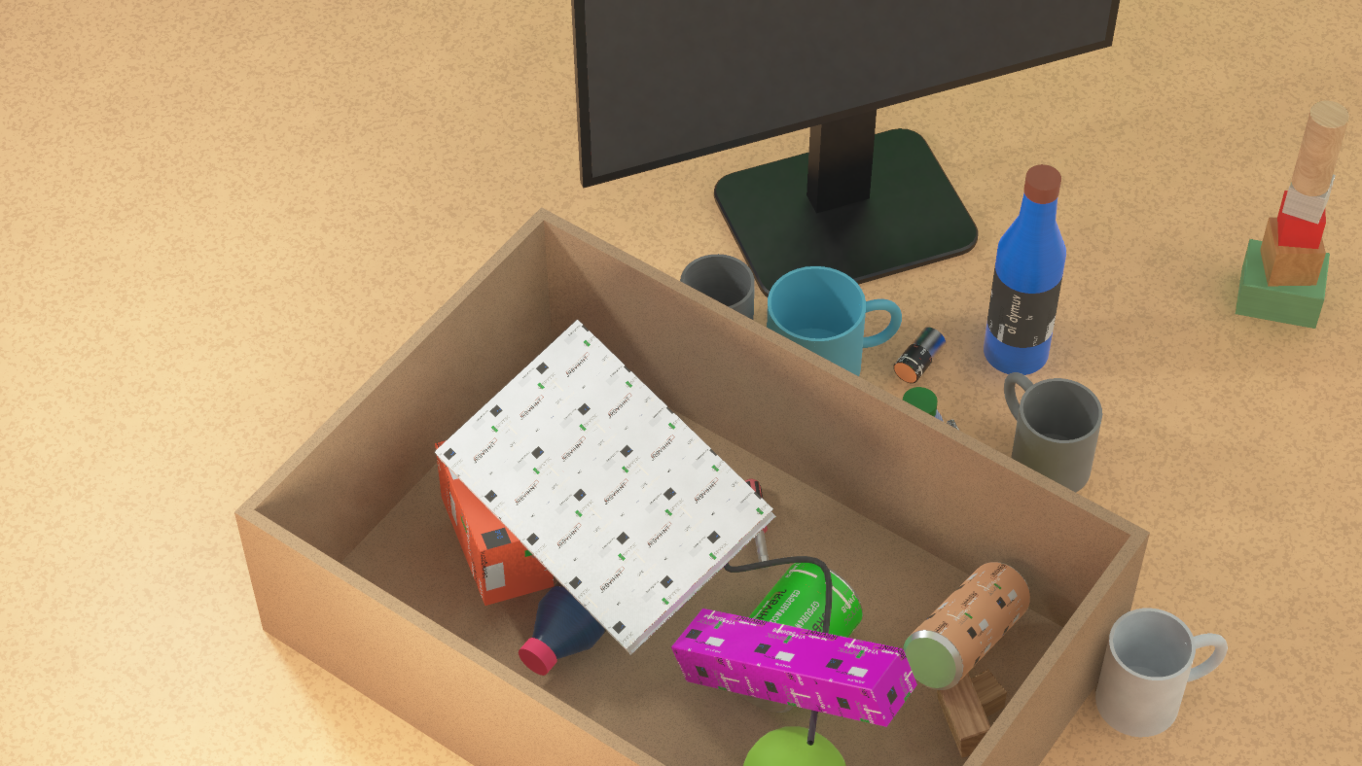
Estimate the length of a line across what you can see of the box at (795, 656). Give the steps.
Physical size ≈ 5.8 cm
Opposite edges: (785, 703), (802, 629)
Apparent size = √((802 − 785)² + (703 − 629)²) = 76 px
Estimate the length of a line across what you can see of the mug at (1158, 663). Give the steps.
Physical size ≈ 10.4 cm
Opposite edges: (1127, 734), (1179, 618)
Apparent size = √((1179 − 1127)² + (734 − 618)²) = 127 px
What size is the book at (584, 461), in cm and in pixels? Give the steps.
Physical size ≈ 23.8 cm
Opposite edges: (508, 383), (704, 584)
Apparent size = √((704 − 508)² + (584 − 383)²) = 281 px
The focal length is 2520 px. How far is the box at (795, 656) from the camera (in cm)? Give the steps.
Depth = focal length × physical size / apparent size = 2520 × 5.8 / 76 = 192.3 cm
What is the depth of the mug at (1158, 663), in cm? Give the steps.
Depth = focal length × physical size / apparent size = 2520 × 10.4 / 127 = 206.4 cm
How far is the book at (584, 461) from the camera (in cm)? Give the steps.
Depth = focal length × physical size / apparent size = 2520 × 23.8 / 281 = 213.4 cm
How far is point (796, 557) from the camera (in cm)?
206.7
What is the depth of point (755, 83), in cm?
222.0
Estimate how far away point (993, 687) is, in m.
2.05
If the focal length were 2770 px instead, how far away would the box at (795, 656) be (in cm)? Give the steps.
Depth = focal length × physical size / apparent size = 2770 × 5.8 / 76 = 211.4 cm
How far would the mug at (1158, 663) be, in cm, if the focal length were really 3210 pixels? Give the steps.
Depth = focal length × physical size / apparent size = 3210 × 10.4 / 127 = 262.9 cm
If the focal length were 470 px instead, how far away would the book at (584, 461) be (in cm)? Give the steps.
Depth = focal length × physical size / apparent size = 470 × 23.8 / 281 = 39.8 cm
